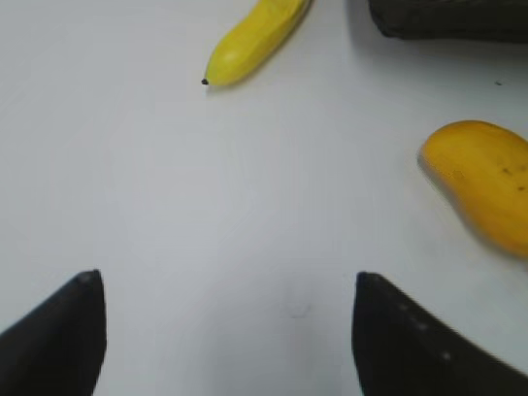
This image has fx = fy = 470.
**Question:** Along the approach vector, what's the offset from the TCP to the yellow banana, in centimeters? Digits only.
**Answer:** 27.7

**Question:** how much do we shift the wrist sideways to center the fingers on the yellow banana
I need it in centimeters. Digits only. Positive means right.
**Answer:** 2.7

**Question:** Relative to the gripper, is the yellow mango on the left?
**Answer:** no

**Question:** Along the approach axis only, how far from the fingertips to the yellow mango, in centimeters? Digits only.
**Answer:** 19.8

